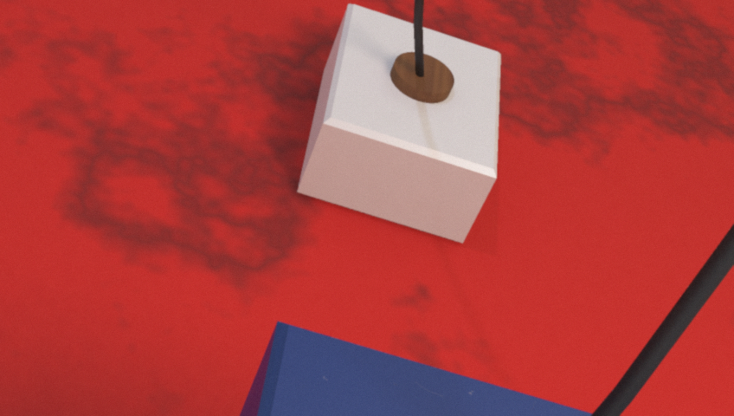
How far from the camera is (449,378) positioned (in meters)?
0.230

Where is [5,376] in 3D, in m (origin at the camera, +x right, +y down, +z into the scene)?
(-0.106, 0.049, 0.363)

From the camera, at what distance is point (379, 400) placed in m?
0.221

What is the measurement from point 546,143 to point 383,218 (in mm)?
104

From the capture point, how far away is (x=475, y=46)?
49.7cm

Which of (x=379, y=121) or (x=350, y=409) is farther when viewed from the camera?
(x=379, y=121)

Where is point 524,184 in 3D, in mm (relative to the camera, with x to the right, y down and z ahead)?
(65, -10, 506)

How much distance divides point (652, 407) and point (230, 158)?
178 millimetres

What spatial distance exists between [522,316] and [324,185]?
0.284ft

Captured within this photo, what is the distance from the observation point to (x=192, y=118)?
1.546 ft

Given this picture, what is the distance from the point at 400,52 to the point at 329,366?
270 millimetres

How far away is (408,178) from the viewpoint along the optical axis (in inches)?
17.60

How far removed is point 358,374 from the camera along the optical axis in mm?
224

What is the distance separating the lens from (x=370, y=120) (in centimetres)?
44.1

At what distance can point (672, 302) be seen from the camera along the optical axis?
0.481 m

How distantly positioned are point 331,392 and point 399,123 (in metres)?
0.235

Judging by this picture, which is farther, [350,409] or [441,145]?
[441,145]

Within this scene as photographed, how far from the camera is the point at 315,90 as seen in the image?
50.7 cm

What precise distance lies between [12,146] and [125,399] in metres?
0.112

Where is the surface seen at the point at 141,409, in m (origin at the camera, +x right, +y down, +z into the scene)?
(-0.067, 0.060, 0.370)

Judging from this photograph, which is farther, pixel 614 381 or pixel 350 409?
pixel 614 381
